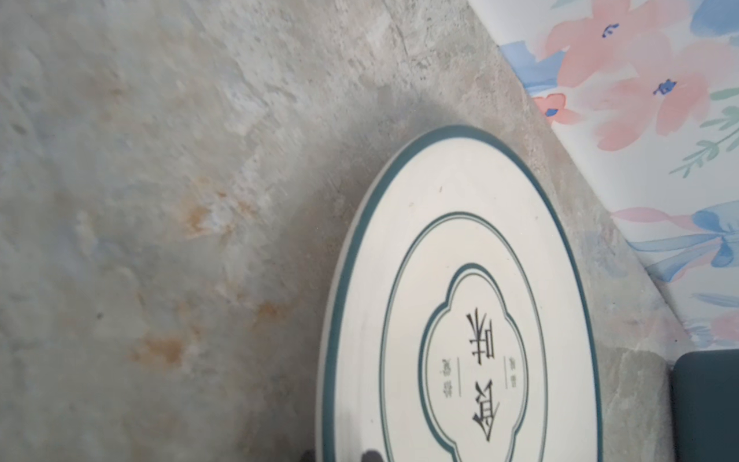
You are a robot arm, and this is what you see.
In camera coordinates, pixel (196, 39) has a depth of 3.8 inches.
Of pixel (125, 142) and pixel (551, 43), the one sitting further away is pixel (551, 43).
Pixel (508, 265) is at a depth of 7.0 inches.
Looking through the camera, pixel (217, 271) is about 3.5 inches away.
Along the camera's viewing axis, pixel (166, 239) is 3.2 inches out.
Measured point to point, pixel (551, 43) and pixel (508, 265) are 6.6 inches apart.
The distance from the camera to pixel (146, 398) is 2.9 inches.
